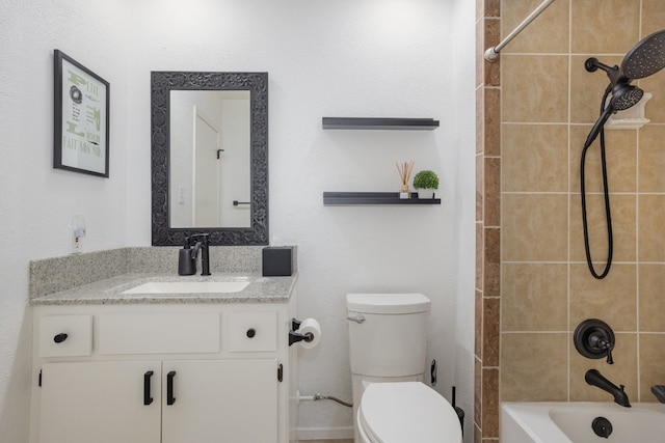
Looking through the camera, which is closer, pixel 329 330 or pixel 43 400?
pixel 43 400

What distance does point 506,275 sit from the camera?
1.57 meters

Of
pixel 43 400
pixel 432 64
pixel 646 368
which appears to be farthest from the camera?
pixel 432 64

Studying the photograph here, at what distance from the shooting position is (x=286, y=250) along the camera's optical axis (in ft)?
5.89

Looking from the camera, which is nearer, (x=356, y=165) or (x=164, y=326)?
(x=164, y=326)

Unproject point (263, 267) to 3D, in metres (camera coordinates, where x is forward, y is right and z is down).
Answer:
(1.80, -0.33, 0.22)

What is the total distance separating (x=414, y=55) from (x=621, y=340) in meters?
1.66

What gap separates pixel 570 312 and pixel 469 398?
0.60 m

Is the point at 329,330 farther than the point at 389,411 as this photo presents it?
Yes

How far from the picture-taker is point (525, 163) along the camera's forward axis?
1566mm

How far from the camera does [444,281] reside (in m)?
2.02

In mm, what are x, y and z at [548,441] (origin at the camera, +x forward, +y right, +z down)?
(1256, 730, 746)

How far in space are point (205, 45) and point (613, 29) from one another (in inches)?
75.0

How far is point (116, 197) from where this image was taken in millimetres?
1894

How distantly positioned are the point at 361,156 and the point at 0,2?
59.5 inches

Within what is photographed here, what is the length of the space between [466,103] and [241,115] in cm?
114

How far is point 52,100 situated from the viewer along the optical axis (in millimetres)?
1446

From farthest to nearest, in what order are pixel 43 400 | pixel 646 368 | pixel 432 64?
pixel 432 64, pixel 646 368, pixel 43 400

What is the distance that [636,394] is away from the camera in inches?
61.4

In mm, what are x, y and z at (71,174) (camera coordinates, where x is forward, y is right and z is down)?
(1549, -1091, -195)

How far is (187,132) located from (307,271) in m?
0.96

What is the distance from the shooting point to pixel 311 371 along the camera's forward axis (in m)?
2.00

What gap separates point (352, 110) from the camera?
6.57ft
